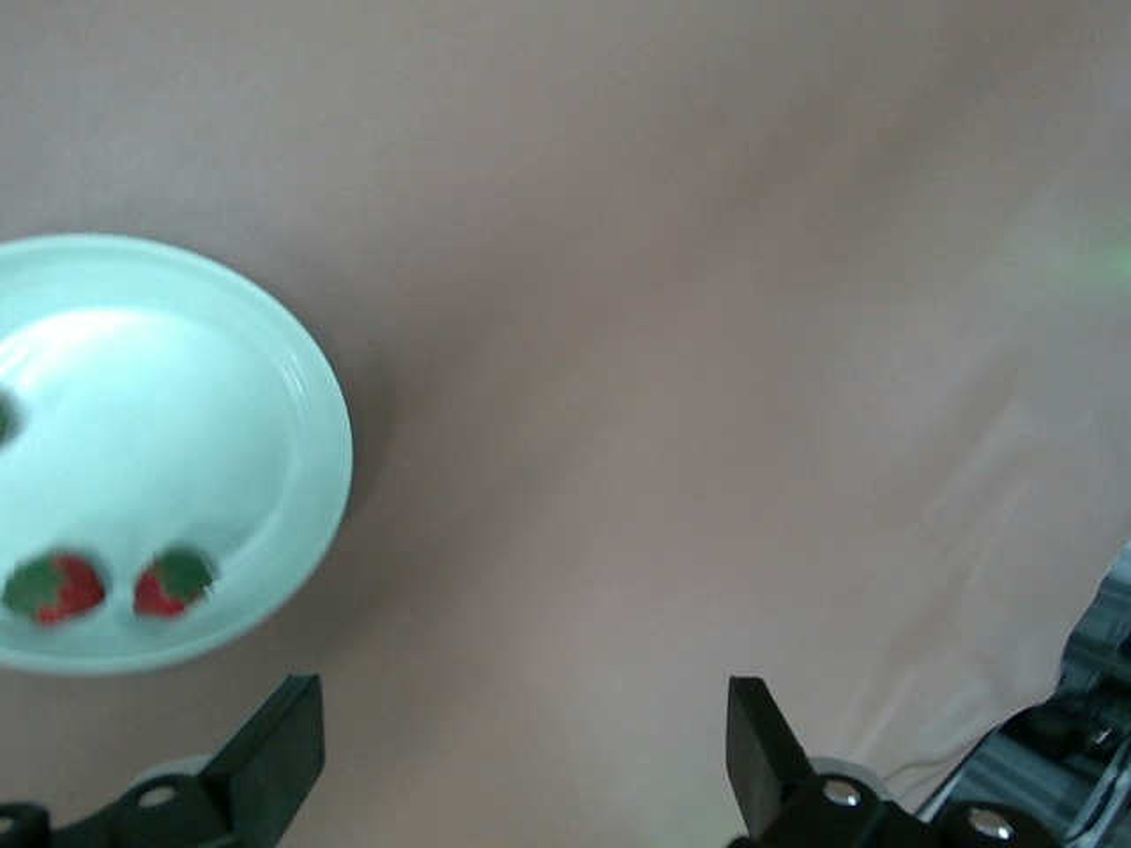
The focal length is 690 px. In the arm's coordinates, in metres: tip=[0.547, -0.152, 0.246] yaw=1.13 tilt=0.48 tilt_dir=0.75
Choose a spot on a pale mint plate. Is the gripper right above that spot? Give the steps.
Pale mint plate: at (182, 419)
Spot straight below the gripper: (360, 443)
Gap right in the image ≈ -0.084 m
Gap up in the image ≈ 0.025 m
Image right, in the arm's axes = (cos(yaw), sin(yaw)) = (cos(1.13), sin(1.13)) = (0.427, 0.904)
Image up, in the arm's axes = (-sin(yaw), cos(yaw)) = (-0.904, 0.427)
Move = gap right * image right + gap up * image up = -0.084 * (0.427, 0.904) + 0.025 * (-0.904, 0.427) = (-0.058, -0.065) m
Target = tip + move = (0.547, -0.152) + (-0.058, -0.065) = (0.489, -0.217) m
Distance to move = sqrt((-0.058)^2 + (-0.065)^2) = 0.087 m
Lined up (within 0.02 m)? 0.087 >= 0.02, so no
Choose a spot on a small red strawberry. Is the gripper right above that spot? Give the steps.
Small red strawberry: at (57, 587)
Spot straight below the gripper: (360, 443)
Gap right in the image ≈ -0.141 m
Gap up in the image ≈ -0.039 m
Image right, in the arm's axes = (cos(yaw), sin(yaw)) = (cos(1.13), sin(1.13)) = (0.427, 0.904)
Image up, in the arm's axes = (-sin(yaw), cos(yaw)) = (-0.904, 0.427)
Move = gap right * image right + gap up * image up = -0.141 * (0.427, 0.904) + (-0.039) * (-0.904, 0.427) = (-0.025, -0.144) m
Target = tip + move = (0.547, -0.152) + (-0.025, -0.144) = (0.522, -0.296) m
Distance to move = sqrt((-0.025)^2 + (-0.144)^2) = 0.146 m
Lined up (within 0.02 m)? 0.146 >= 0.02, so no
